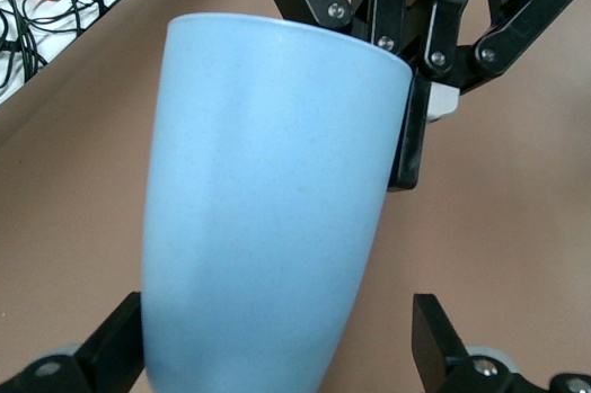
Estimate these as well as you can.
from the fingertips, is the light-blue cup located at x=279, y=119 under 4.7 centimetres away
Nope.
